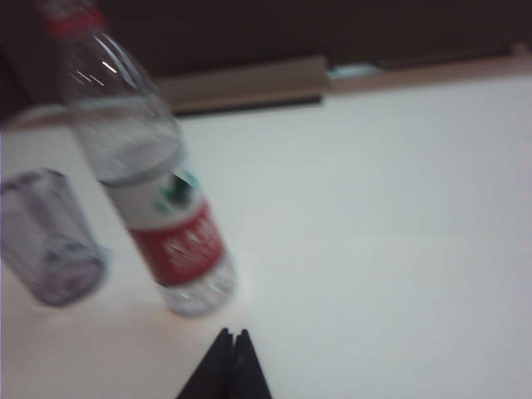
Input: Tell me if the gripper is on the right or left side of the bottle at (150,179) as shown in the photo.
Output: right
Input: Versus the mug at (49,236), is the bottle at (150,179) further right or further left in the image?
Output: right
